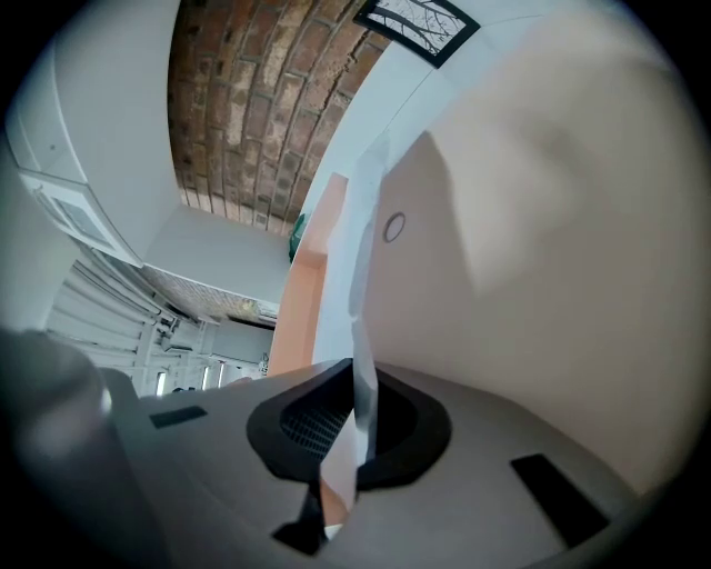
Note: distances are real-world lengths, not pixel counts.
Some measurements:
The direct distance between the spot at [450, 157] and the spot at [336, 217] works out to 6.4 inches.
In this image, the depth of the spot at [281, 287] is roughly 19.0 inches.
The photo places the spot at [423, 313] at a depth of 3.6 inches.
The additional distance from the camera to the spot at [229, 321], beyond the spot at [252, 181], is 61.7 inches.
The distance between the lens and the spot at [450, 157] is 3.8 inches.
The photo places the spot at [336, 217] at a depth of 9.0 inches.
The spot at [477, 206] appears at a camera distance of 2.9 inches.
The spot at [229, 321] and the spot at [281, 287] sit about 88.0 inches from each other.
